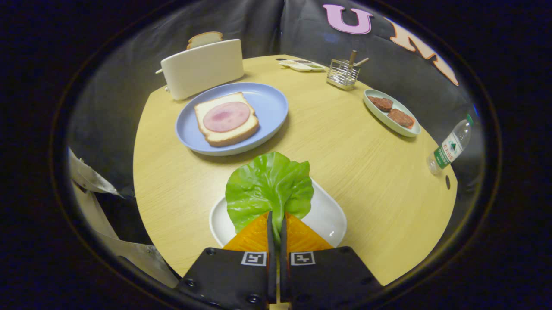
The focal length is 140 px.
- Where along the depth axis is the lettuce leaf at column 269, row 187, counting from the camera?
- About 14.5 cm.
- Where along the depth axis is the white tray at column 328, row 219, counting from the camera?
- About 14.6 cm.
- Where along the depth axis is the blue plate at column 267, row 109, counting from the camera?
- About 24.6 cm.
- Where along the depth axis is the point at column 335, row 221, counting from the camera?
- About 14.3 cm.
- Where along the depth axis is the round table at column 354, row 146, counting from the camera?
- About 22.6 cm.
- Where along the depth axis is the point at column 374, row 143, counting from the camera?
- About 23.3 cm.
